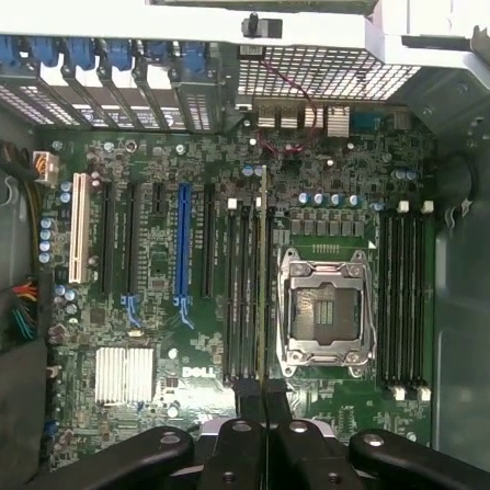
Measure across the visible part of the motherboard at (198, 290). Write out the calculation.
True size ≈ 30.7 cm
Opposite edges: (53, 300), (433, 275)
Apparent size = √((433 − 53)² + (300 − 275)²) = 381 px
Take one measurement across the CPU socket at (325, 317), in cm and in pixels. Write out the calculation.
True size ≈ 8.3 cm
Opposite edges: (325, 365), (327, 262)
Apparent size = √((327 − 325)² + (365 − 262)²) = 103 px
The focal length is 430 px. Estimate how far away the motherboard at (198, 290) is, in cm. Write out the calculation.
Depth = focal length × true size / apparent size = 430 × 30.7 / 381 = 34.6 cm
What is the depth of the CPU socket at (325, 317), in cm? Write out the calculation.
Depth = focal length × true size / apparent size = 430 × 8.3 / 103 = 34.7 cm
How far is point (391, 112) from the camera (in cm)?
34.1
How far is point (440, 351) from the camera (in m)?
0.35
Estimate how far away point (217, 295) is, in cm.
35.1
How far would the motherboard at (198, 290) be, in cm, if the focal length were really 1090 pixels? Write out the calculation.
Depth = focal length × true size / apparent size = 1090 × 30.7 / 381 = 87.8 cm
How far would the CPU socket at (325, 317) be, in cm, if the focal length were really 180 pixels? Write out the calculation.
Depth = focal length × true size / apparent size = 180 × 8.3 / 103 = 14.5 cm
